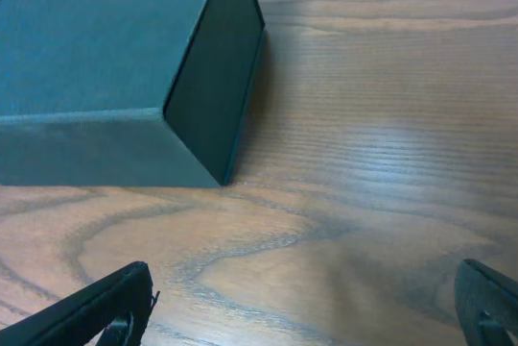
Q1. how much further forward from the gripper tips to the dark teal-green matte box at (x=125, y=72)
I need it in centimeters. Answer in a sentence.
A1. Depth-wise, along the approach, the dark teal-green matte box at (x=125, y=72) lies in front of the fingers by 10.6 cm.

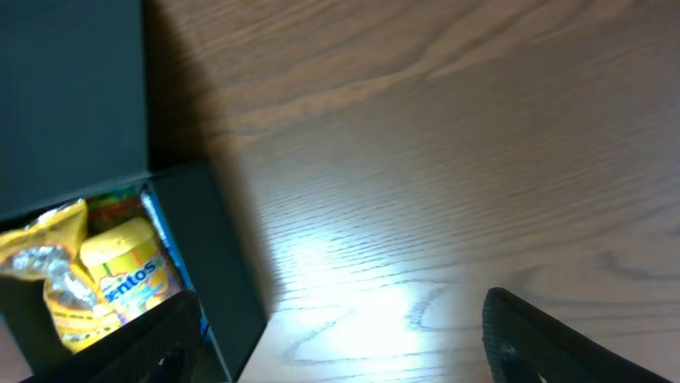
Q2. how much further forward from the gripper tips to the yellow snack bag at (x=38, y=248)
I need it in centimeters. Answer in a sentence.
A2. Depth-wise, along the approach, the yellow snack bag at (x=38, y=248) lies in front of the fingers by 16.2 cm.

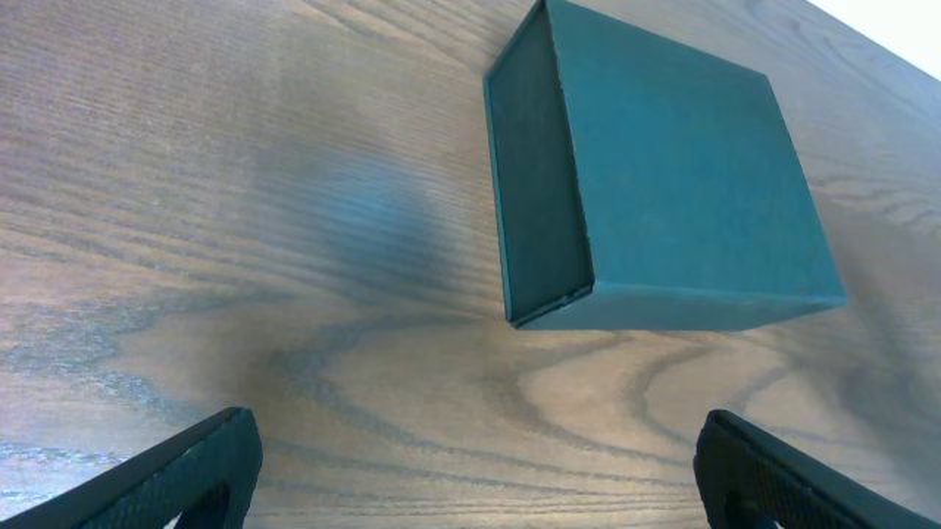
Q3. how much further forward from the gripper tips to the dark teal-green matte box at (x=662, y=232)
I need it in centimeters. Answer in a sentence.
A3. Depth-wise, along the approach, the dark teal-green matte box at (x=662, y=232) lies in front of the fingers by 15.9 cm.

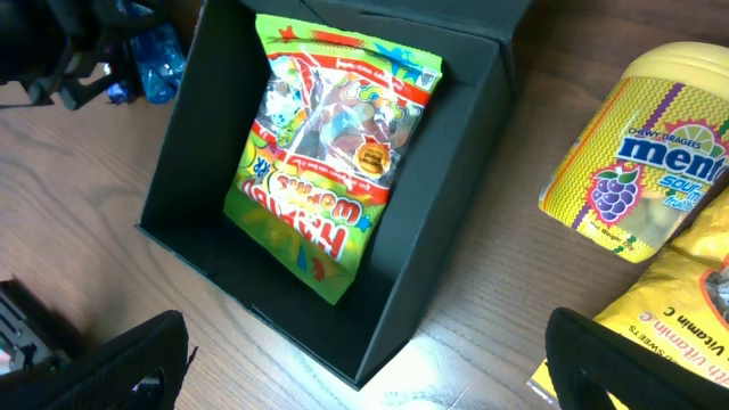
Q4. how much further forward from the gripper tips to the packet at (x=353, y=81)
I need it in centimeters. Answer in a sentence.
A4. Depth-wise, along the approach, the packet at (x=353, y=81) lies in front of the fingers by 17.6 cm.

